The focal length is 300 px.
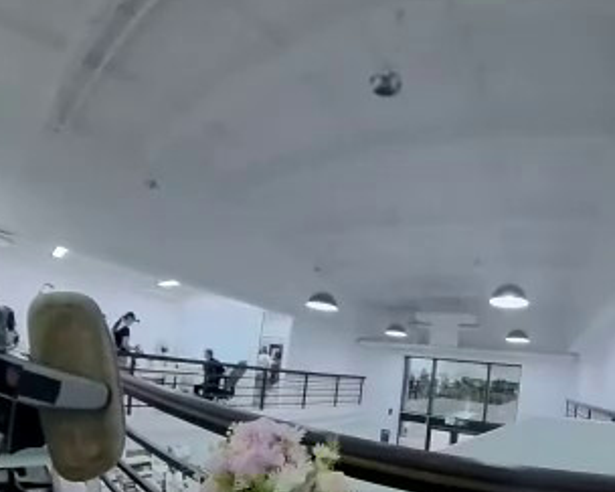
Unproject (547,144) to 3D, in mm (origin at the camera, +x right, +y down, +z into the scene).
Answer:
(2171, -1180, 2477)

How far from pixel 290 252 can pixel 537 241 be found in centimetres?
410.8

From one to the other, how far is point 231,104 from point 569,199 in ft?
12.48

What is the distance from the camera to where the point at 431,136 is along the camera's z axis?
303.6cm

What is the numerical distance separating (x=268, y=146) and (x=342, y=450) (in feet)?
12.08

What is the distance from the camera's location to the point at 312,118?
10.913 feet

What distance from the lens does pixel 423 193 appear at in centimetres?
381.0

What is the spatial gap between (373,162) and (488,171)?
130.8 centimetres

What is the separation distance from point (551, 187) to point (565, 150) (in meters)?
0.57

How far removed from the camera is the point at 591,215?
9.222ft

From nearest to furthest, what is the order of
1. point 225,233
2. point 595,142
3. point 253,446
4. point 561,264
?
point 253,446 < point 595,142 < point 561,264 < point 225,233

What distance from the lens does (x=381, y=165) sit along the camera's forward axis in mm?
3658

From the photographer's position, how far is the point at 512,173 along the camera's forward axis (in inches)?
116.92

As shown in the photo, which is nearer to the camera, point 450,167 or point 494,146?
point 494,146

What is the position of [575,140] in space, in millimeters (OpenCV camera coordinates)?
(2357, -1234, 2272)

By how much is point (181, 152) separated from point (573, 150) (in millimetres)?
4342

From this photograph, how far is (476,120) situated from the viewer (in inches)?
104.56

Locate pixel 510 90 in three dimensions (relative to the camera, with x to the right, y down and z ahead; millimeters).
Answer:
(1526, -1447, 2237)

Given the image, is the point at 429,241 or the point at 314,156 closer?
the point at 314,156

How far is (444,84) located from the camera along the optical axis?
2.49 metres

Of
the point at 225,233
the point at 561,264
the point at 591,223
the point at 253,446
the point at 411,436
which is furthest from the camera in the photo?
the point at 411,436

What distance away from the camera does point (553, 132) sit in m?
2.34
